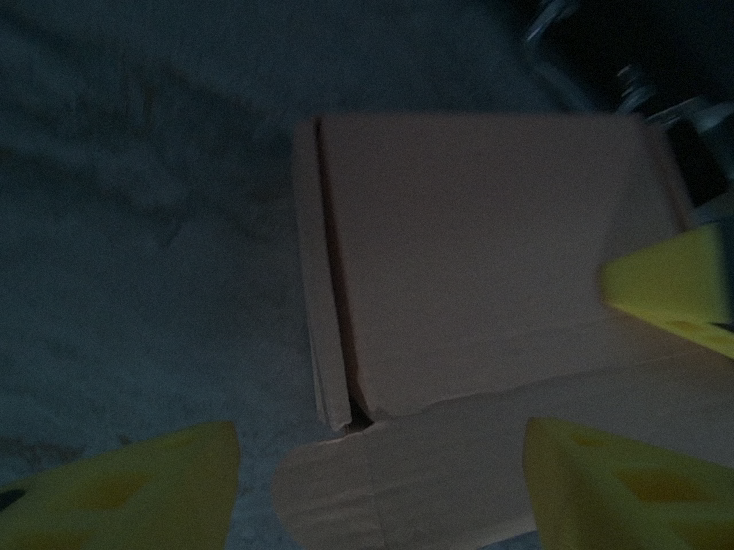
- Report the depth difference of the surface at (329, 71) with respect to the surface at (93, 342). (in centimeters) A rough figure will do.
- Depth difference is 7 centimeters.
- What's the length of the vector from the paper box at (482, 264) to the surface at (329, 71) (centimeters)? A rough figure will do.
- Best guess: 12 centimeters.
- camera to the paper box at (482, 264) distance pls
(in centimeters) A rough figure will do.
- 16 centimeters.
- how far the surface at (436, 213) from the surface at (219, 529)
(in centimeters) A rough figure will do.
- ~11 centimeters
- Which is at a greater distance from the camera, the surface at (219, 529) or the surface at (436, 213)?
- Looks like the surface at (436, 213).
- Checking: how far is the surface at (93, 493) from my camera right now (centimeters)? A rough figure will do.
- Roughly 7 centimeters from the viewpoint.
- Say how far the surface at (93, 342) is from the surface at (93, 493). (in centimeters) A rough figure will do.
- My estimate is 8 centimeters.
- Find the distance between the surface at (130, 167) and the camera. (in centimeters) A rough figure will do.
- It's about 15 centimeters away.
